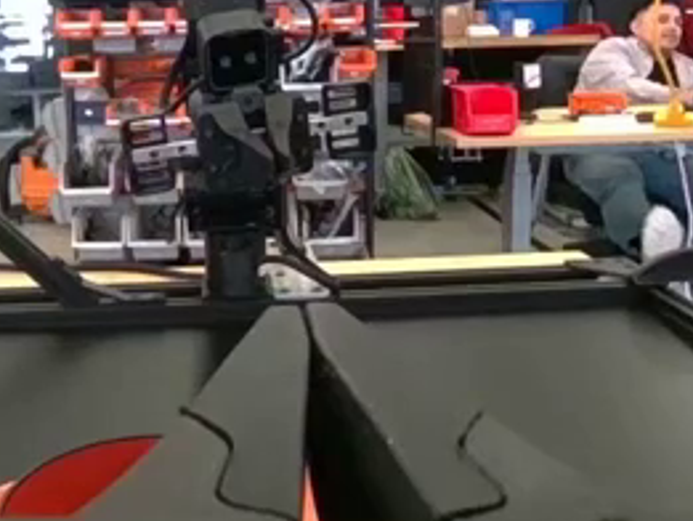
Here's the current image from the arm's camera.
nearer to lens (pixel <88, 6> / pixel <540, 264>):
Pixel <540, 264>
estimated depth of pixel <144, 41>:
2.30 meters
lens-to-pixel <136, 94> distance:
2.33 meters
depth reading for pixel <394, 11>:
2.68 meters
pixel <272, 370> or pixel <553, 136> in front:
Pixel <272, 370>
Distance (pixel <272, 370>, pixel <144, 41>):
2.37 meters
